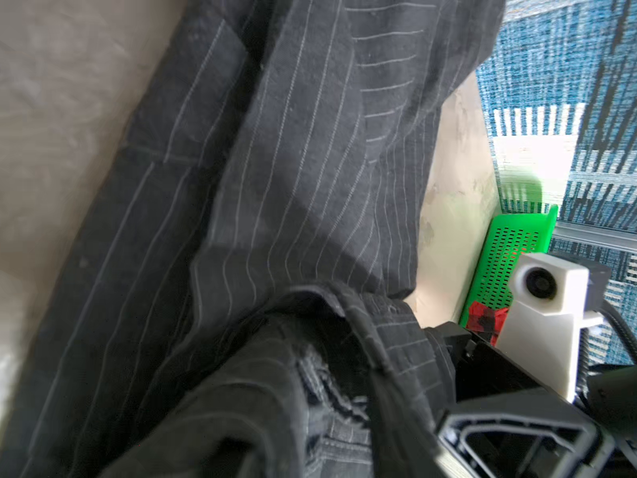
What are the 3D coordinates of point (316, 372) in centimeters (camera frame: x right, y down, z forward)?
(-0.1, 5.0, 10.8)

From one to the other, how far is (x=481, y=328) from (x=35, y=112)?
561mm

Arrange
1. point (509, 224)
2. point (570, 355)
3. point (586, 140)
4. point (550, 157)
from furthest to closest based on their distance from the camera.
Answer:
point (509, 224) > point (550, 157) > point (586, 140) > point (570, 355)

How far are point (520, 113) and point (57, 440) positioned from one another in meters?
0.537

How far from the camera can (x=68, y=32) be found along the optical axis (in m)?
0.075

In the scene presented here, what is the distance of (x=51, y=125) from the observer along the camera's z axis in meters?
0.078

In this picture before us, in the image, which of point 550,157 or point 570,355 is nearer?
point 570,355

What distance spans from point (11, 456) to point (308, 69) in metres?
0.160

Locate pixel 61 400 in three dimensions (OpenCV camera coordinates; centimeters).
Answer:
(-8.6, 5.0, 9.3)

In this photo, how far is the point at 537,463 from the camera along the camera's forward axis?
0.467 feet

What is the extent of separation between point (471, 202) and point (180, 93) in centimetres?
43.2

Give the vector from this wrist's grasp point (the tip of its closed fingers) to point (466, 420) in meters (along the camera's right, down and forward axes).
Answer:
(0.071, 0.035, 0.036)

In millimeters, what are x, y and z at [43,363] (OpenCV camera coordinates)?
(-87, 37, 88)

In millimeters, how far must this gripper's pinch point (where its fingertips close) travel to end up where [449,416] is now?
76

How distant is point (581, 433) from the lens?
13.5 centimetres

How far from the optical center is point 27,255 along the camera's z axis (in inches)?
3.19

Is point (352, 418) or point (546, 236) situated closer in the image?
point (352, 418)

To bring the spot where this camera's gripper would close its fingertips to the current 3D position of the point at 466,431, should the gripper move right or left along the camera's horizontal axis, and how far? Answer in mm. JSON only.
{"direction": "right", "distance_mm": 71}

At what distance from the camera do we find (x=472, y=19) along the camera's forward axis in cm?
16.6

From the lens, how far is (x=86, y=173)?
0.085m

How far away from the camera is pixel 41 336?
0.087 meters

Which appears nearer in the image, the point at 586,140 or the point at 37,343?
the point at 37,343

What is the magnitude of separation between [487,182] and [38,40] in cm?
53.4

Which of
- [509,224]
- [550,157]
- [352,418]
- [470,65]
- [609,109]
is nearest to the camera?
[352,418]

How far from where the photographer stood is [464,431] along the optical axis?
13.1 cm

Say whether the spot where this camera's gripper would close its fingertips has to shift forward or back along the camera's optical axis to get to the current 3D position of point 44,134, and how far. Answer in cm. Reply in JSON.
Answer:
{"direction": "back", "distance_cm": 1.8}

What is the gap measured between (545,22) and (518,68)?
59mm
